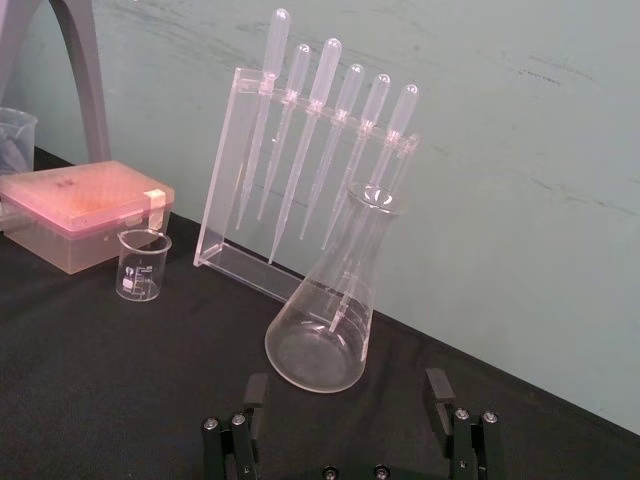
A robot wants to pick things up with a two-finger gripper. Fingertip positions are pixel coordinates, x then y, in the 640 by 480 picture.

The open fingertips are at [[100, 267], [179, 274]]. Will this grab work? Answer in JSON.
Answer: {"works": true}

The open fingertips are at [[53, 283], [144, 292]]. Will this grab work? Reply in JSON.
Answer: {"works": false, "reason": "slips"}

